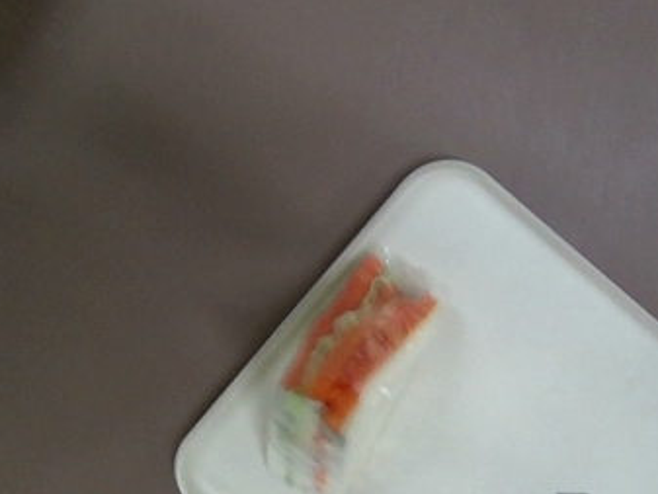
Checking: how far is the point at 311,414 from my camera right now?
370 mm.
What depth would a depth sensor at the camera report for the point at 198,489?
474 mm.
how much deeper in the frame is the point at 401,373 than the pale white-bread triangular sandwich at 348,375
91 mm.
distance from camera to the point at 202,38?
425 mm.
